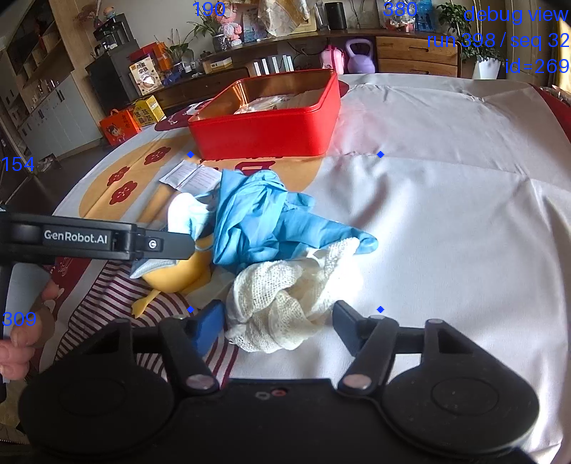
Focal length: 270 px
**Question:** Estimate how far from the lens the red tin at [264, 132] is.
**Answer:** 29.0 cm

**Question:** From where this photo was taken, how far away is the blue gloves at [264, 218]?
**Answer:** 18.4 cm

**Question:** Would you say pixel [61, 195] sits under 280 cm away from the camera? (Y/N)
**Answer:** Y

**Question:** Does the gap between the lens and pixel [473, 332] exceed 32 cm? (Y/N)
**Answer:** N

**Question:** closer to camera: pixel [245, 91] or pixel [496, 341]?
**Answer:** pixel [496, 341]

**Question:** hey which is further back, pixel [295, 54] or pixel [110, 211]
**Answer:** pixel [295, 54]

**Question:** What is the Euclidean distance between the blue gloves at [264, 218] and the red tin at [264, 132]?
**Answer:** 15.4 cm

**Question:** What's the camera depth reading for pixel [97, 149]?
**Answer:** 227.2 cm

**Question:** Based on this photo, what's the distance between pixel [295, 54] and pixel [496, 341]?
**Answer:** 203.0 cm

